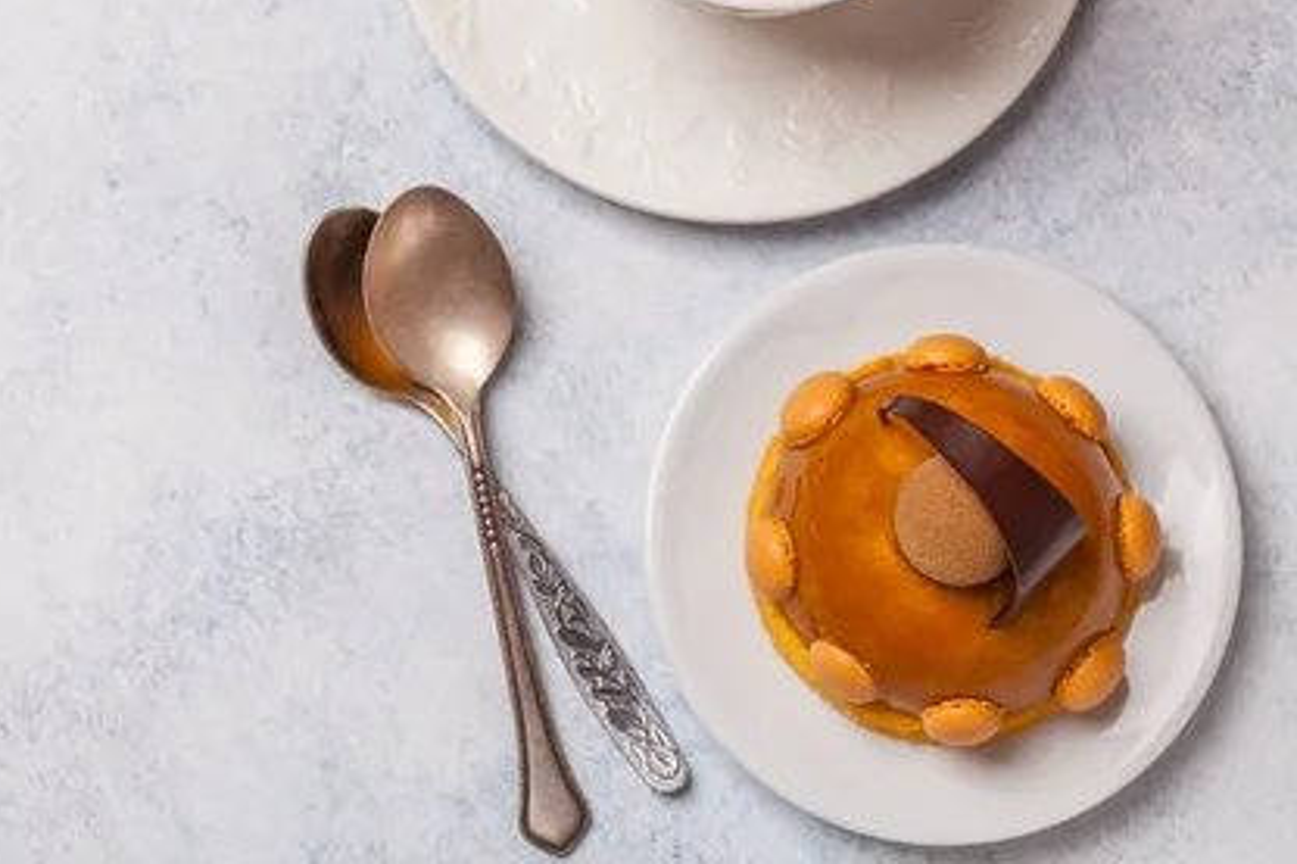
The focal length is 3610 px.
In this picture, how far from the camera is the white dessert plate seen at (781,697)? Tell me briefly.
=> Approximately 74.3 centimetres.
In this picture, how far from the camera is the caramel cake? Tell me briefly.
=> Approximately 69.6 centimetres.
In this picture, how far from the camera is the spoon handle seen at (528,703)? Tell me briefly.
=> Approximately 75.7 centimetres.
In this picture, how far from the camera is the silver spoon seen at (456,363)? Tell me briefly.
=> Approximately 76.0 centimetres.
